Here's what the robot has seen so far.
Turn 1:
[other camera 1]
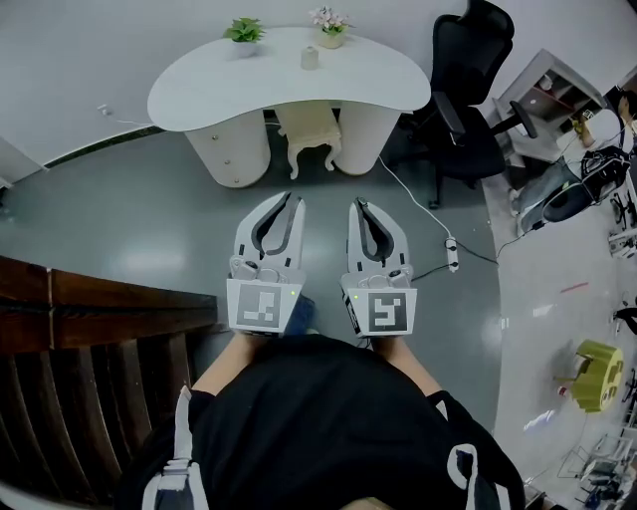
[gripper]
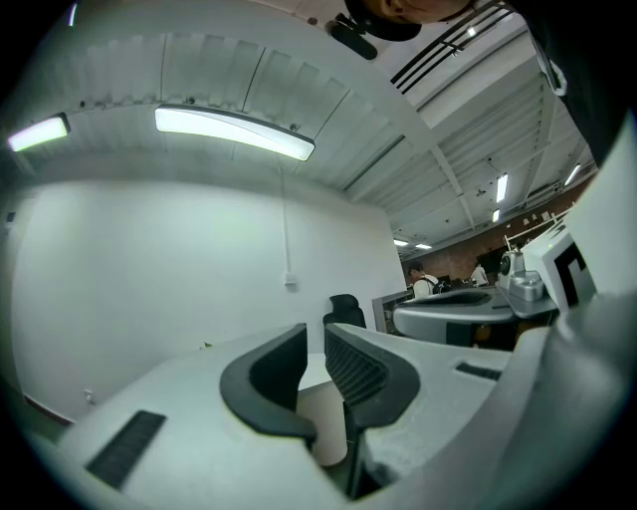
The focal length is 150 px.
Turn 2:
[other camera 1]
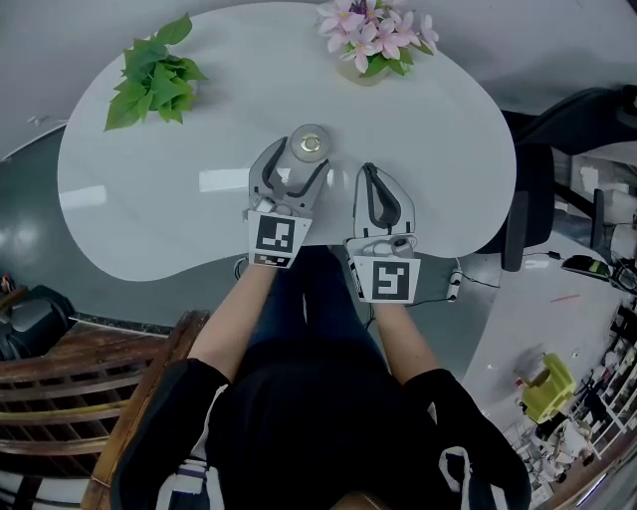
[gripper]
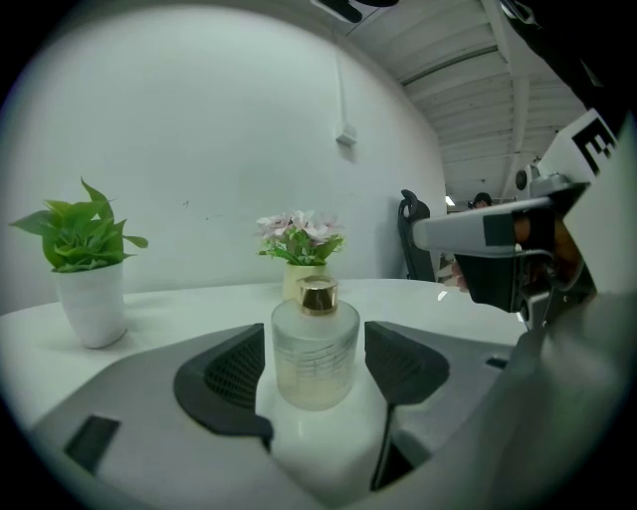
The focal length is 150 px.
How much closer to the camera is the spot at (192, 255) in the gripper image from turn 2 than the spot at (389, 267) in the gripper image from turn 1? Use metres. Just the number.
1.83
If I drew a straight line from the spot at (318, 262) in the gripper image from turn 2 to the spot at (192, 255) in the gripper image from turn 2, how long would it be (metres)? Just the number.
0.31
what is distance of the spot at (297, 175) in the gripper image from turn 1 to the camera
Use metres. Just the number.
1.72
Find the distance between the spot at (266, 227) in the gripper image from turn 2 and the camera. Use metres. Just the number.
0.26
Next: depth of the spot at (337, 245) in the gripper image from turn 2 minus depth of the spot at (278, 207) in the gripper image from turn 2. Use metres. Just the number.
-0.14
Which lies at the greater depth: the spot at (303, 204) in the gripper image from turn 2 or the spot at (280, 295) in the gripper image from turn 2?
spot at (303, 204) in the gripper image from turn 2
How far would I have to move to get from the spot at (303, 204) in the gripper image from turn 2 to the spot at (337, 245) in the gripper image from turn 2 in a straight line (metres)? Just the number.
0.24
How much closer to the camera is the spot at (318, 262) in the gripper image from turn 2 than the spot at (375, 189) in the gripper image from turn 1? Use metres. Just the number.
1.94
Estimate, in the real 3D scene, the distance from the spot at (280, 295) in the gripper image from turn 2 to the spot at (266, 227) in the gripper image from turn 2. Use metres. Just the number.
0.15
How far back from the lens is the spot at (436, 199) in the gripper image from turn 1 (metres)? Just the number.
2.51
